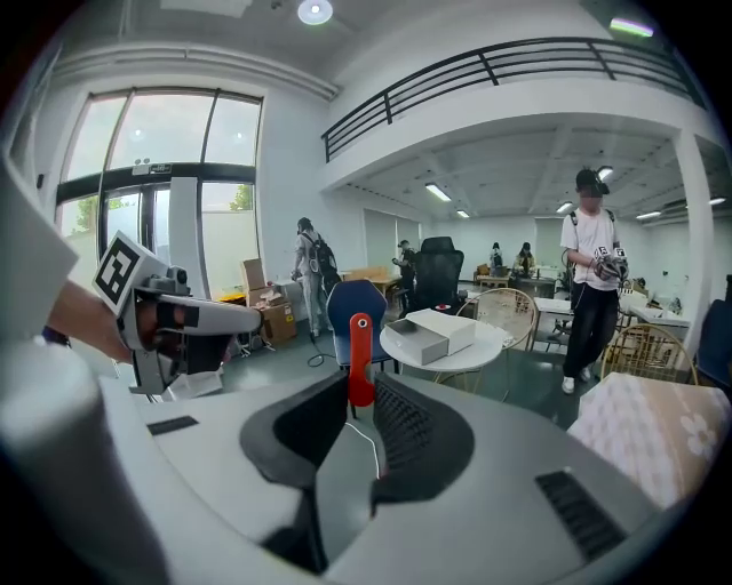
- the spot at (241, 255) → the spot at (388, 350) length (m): 3.1
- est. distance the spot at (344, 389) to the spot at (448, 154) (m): 3.4
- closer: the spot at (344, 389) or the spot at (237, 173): spot at (344, 389)
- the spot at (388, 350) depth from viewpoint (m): 0.6
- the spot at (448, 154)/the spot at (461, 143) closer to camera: spot at (461, 143)
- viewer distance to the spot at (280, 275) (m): 2.8
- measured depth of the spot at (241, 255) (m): 2.6
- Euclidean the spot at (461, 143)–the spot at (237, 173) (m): 3.6
